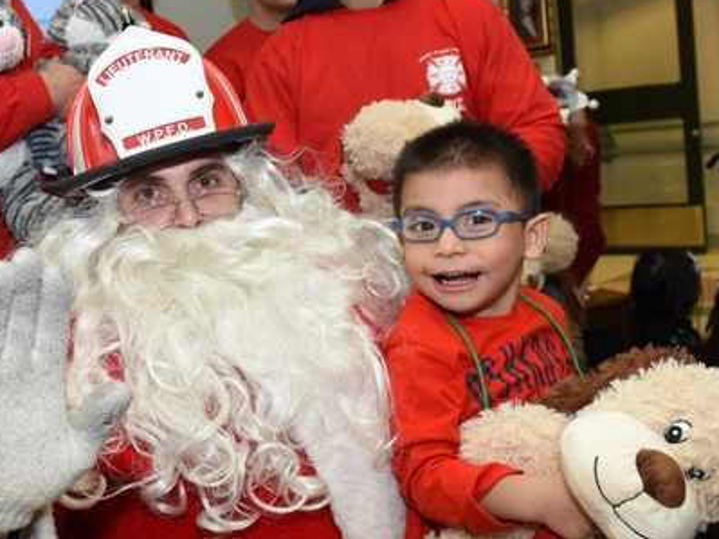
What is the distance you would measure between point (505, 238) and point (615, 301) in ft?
14.3

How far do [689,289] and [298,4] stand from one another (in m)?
2.25

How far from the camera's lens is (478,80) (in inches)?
104

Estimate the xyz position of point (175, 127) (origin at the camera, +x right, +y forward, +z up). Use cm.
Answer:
(-30, 161, 23)

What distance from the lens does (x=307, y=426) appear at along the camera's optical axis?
136 cm

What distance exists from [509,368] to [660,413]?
0.97ft

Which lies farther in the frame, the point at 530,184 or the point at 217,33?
the point at 217,33

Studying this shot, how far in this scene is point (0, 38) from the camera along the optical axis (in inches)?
84.0

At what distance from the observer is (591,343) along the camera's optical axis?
5590 millimetres

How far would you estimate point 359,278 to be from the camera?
5.28 feet

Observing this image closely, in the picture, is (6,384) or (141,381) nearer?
(6,384)

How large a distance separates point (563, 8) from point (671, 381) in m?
9.86

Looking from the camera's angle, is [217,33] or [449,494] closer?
[449,494]

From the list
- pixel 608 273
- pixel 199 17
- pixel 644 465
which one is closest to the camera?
pixel 644 465

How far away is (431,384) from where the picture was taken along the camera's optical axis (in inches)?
56.0

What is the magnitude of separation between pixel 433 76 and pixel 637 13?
27.2 feet

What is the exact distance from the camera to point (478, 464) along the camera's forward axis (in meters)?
1.36

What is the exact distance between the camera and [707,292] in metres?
7.74

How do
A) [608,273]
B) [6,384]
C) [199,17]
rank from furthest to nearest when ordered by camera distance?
[608,273] > [199,17] > [6,384]

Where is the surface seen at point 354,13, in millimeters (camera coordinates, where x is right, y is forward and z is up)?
(-16, 2685, 674)

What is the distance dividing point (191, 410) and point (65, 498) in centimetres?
20

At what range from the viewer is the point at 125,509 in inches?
53.0

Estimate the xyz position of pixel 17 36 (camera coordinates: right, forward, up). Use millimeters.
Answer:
(-760, 2187, 518)
